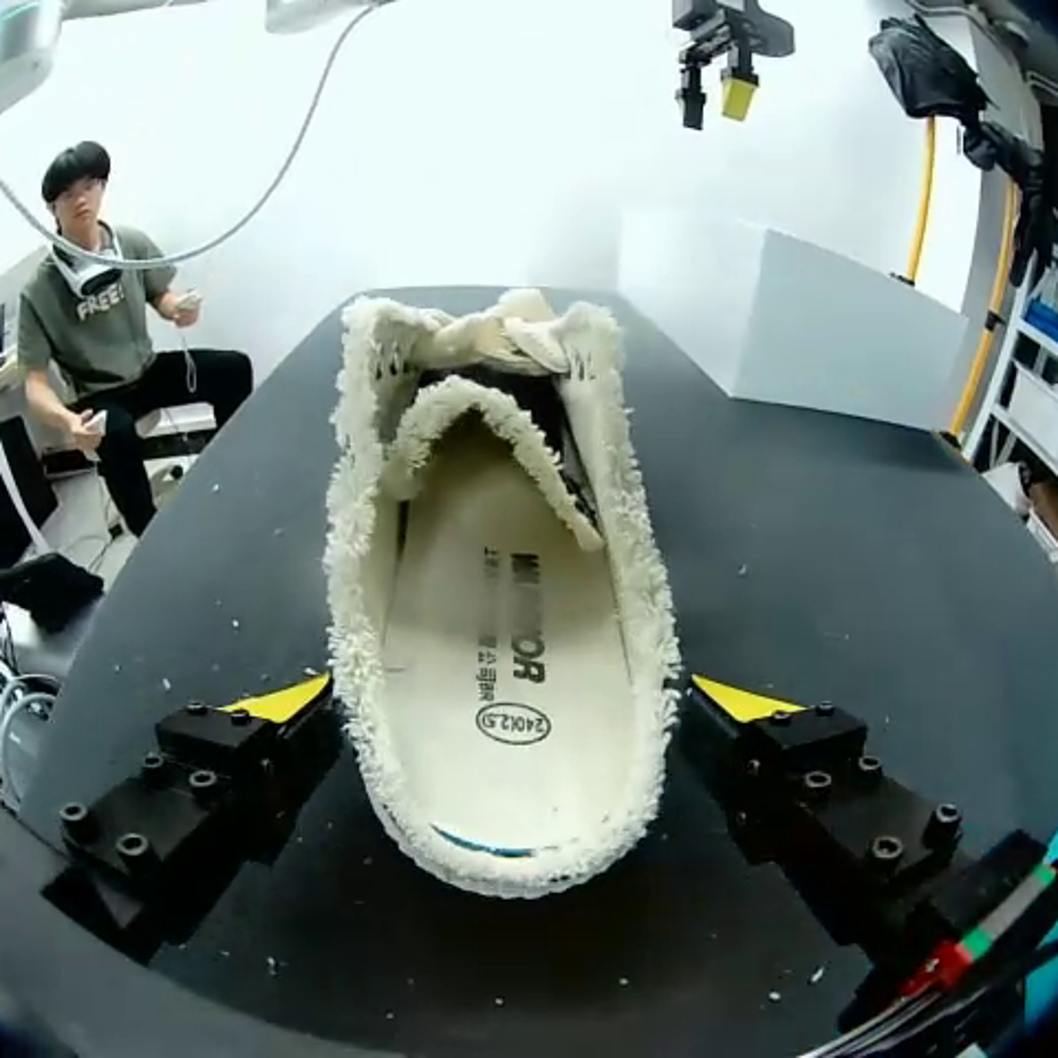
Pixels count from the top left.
need width of the shoe
Measure in meters. Answer in JSON.
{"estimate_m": 0.073}
